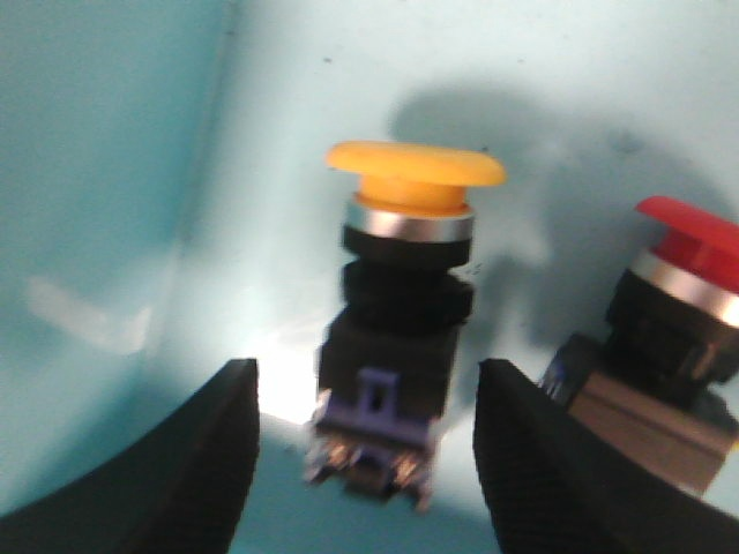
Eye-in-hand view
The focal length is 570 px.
Between the point at 180,456 and the point at 284,103, which is nearer the lens? point at 180,456
Between the point at 161,252 and the point at 715,440, which is nearer the lens? point at 715,440
Give me the depth of the point at 505,302. I need it in inches. A rough figure will do. Number only. 7
What distance is the point at 201,141 from the camera at? I need it in inches. A rough figure will do. Number only. 7
